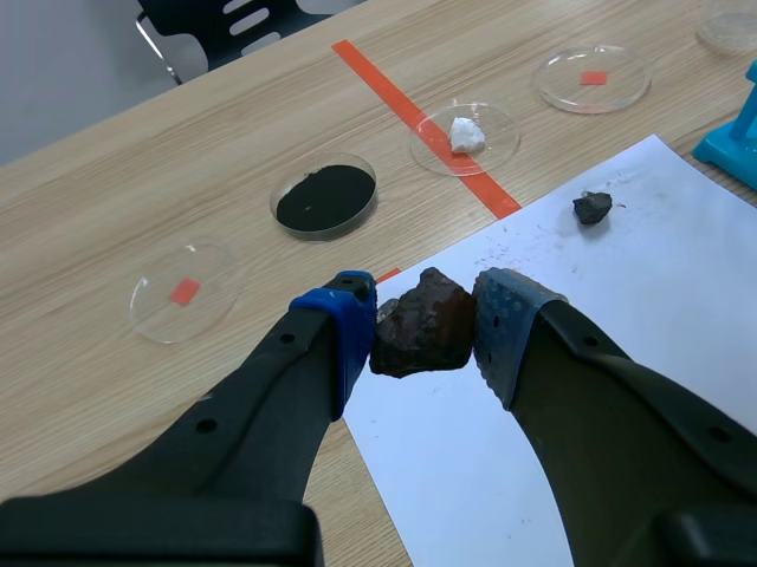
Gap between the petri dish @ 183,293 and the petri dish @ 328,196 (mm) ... 45
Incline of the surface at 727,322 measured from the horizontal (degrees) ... 1
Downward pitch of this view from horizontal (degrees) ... 54
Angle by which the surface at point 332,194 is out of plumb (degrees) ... 87
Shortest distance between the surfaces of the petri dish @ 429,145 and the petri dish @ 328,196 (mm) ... 38
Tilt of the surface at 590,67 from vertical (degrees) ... 90
